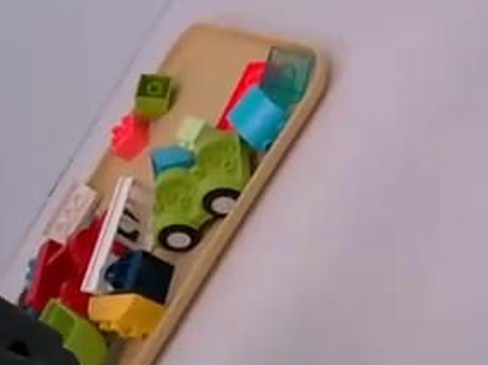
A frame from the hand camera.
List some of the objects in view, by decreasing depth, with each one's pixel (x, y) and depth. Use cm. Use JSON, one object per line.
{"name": "white toy block", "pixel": [76, 208], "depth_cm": 66.8}
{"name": "red toy block", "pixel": [130, 136], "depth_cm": 62.2}
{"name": "green toy block", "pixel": [153, 93], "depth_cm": 62.1}
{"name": "red toy block", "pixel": [52, 266], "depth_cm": 58.7}
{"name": "red toy block", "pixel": [81, 247], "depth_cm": 55.0}
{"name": "blue toy block", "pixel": [170, 156], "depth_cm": 52.0}
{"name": "red toy block", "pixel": [252, 74], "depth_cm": 51.3}
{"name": "green toy block", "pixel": [190, 129], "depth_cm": 50.7}
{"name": "white toy block", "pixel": [127, 218], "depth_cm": 50.7}
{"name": "green toy car", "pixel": [187, 199], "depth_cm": 48.0}
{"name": "teal translucent toy block", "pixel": [286, 77], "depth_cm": 47.5}
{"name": "blue toy block", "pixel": [142, 273], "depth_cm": 46.6}
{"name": "blue toy block", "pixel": [255, 117], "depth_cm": 46.1}

